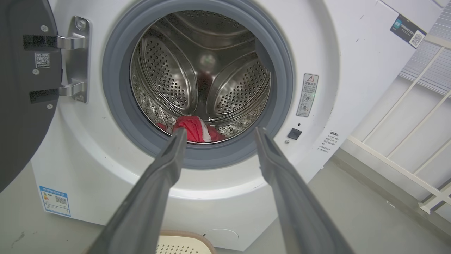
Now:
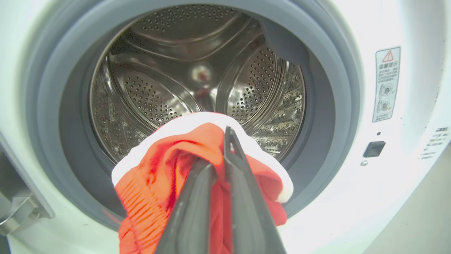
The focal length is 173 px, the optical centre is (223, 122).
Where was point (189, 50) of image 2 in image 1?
[206, 40]
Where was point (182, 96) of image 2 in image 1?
[187, 72]
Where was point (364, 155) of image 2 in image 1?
[288, 136]
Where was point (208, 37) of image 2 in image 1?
[223, 36]
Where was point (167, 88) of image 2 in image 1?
[178, 61]
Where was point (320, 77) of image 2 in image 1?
[274, 77]
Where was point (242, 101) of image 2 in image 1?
[231, 95]
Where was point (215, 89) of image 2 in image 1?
[214, 77]
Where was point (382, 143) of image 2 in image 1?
[300, 132]
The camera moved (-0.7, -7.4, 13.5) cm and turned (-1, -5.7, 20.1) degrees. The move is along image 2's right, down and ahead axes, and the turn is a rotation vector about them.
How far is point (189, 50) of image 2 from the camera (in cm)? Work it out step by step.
In image 1: (206, 40)
Lens distortion: small
Without the rotation = (206, 40) rotated by (1, 5.7, -20.1) degrees = (195, 45)
Shift in x = 195 - 189 = 6 px, too small to triangulate
Depth by eye ~ 49.1 cm
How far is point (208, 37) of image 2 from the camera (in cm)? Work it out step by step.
In image 1: (223, 36)
Lens distortion: small
Without the rotation = (223, 36) rotated by (1, 5.7, -20.1) degrees = (210, 35)
Shift in x = 210 - 208 = 2 px, too small to triangulate
Depth by eye ~ 47.7 cm
